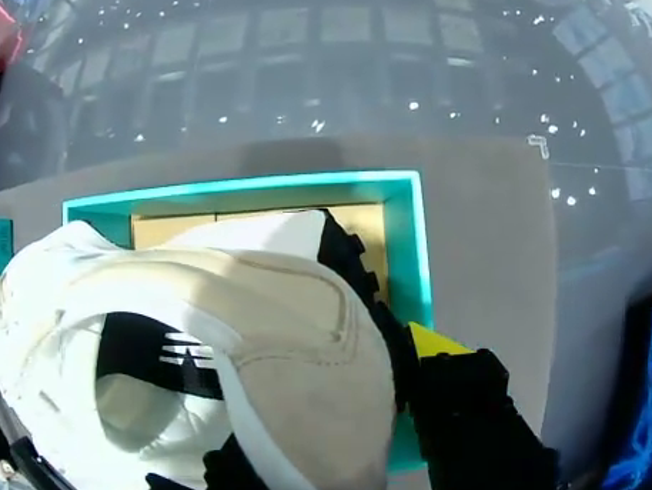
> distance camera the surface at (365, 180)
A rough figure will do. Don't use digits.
Twenty-four centimetres.
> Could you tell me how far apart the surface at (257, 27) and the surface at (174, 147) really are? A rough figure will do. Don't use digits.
Twenty-two centimetres.
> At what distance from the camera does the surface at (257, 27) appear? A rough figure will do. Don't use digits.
Thirty-seven centimetres.
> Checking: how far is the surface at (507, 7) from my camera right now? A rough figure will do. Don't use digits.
Thirty-seven centimetres.
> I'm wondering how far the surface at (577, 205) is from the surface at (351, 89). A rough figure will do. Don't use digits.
Forty-two centimetres.
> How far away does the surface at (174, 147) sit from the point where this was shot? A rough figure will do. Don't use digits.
Thirty-eight centimetres.
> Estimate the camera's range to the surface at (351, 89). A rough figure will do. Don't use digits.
Thirty-eight centimetres.
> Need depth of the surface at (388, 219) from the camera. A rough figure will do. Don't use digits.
Thirty-four centimetres.
